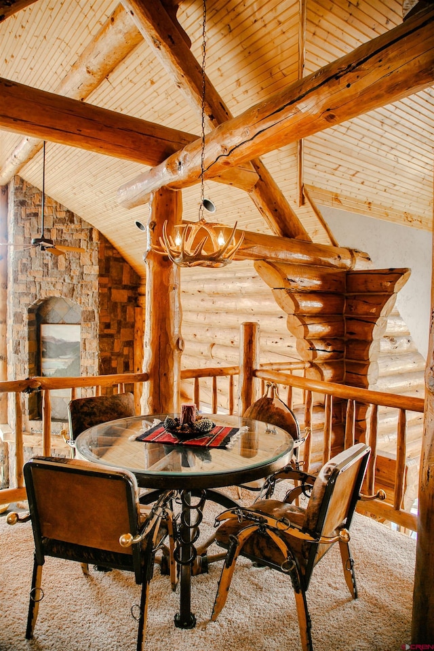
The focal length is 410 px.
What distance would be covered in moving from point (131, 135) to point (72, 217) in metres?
5.10

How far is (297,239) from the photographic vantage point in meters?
4.73

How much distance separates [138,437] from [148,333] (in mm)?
1848

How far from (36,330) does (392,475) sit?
23.9 ft

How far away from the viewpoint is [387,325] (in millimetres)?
5816

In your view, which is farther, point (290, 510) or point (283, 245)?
point (283, 245)

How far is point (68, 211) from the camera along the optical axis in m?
8.30

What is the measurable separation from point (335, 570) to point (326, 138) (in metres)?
3.98

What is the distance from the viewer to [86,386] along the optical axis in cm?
303

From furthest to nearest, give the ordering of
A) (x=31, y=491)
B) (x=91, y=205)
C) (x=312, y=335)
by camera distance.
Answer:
(x=91, y=205), (x=312, y=335), (x=31, y=491)

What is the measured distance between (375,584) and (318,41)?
13.9ft

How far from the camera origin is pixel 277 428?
2.48 metres

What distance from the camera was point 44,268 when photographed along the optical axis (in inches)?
331

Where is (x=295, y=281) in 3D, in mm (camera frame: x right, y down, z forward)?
(919, -513, 4816)

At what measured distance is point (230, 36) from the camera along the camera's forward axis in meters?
3.84

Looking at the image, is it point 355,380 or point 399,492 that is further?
point 355,380

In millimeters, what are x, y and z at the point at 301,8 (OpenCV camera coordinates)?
(698, -2623, 3395)

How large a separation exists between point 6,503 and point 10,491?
0.08 meters

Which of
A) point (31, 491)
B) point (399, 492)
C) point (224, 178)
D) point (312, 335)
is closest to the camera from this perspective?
point (31, 491)

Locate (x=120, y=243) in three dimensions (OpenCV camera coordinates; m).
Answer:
(-1.91, -1.62, 8.12)

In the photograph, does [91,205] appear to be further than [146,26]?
Yes

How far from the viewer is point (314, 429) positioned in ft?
17.5

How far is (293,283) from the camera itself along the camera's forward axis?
4812 mm
